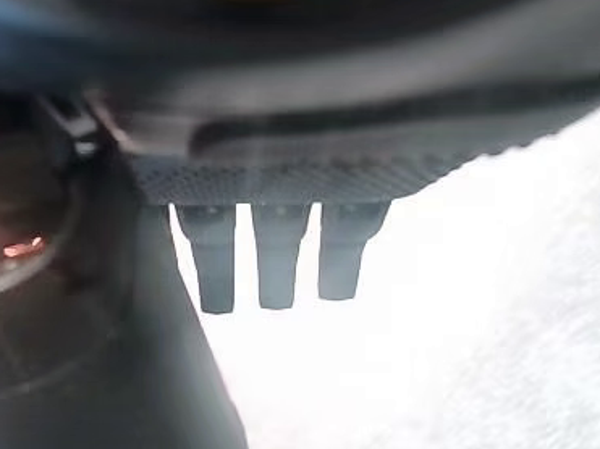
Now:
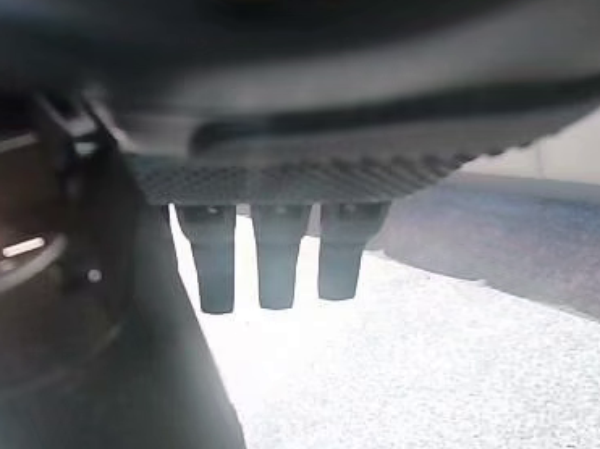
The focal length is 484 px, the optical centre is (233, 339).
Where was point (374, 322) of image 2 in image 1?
out of view
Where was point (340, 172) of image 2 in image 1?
on the gripper
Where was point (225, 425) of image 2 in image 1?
on the gripper
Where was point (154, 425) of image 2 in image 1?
on the gripper
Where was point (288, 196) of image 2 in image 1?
on the gripper
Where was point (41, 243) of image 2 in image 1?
moved
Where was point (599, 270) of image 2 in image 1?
out of view
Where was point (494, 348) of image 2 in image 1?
out of view
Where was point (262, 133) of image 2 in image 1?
on the gripper
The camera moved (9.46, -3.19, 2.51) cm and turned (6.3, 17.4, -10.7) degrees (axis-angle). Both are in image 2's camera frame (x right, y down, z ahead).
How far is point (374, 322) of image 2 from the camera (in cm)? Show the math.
Match in image 1: out of view, so can't triangulate
Depth by eye ≈ 62.1 cm
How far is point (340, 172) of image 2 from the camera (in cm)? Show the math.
Match in image 1: it moves with the camera, so can't triangulate
Depth by eye ≈ 6.7 cm
